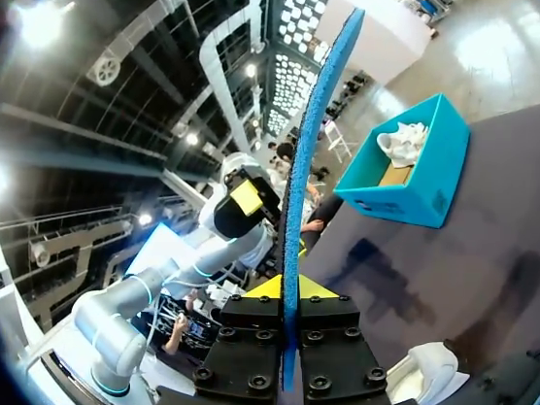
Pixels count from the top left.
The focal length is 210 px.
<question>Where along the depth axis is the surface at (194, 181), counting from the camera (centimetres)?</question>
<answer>740 cm</answer>
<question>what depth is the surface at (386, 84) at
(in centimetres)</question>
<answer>444 cm</answer>
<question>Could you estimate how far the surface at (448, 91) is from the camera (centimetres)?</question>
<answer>157 cm</answer>
